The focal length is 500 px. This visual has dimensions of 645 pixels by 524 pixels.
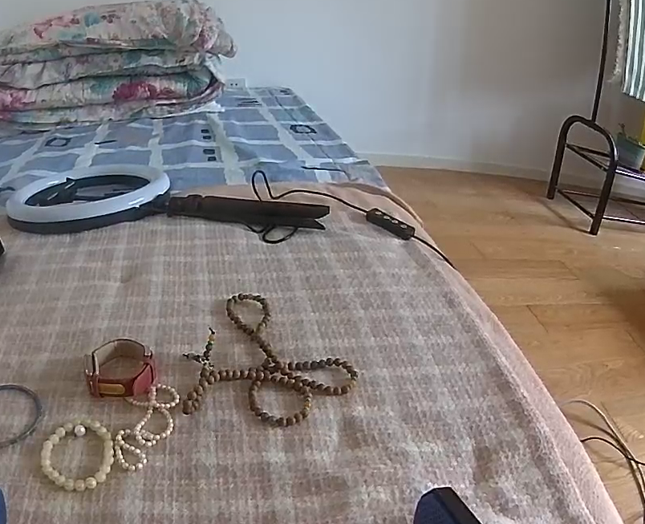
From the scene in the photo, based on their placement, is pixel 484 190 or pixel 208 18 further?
pixel 484 190

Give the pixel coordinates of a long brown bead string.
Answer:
(270, 373)

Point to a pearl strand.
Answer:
[150,417]

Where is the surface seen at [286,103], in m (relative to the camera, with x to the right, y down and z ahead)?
(-0.089, -0.477, 1.437)

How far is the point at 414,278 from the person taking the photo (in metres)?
0.544

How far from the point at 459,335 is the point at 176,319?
26.9 cm

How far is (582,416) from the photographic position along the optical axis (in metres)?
0.862

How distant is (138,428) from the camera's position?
31.8 centimetres

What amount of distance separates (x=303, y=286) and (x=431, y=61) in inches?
62.54

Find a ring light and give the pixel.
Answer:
(85,201)

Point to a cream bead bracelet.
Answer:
(76,456)

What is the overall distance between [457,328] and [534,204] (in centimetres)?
157.6

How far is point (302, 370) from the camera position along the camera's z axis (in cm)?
39.8

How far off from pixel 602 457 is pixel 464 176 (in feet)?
4.631

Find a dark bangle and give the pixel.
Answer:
[0,416]

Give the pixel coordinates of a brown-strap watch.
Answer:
(120, 368)

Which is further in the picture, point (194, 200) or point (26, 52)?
point (26, 52)

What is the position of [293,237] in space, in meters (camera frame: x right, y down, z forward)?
(-0.036, -0.030, 0.610)

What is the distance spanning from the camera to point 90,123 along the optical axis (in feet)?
3.850

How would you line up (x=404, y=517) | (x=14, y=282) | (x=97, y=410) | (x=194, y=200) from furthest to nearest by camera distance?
1. (x=194, y=200)
2. (x=14, y=282)
3. (x=97, y=410)
4. (x=404, y=517)

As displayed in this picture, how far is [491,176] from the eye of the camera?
207.2 cm

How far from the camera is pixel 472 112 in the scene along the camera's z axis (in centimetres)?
193.0

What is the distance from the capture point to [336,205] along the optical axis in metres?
0.709
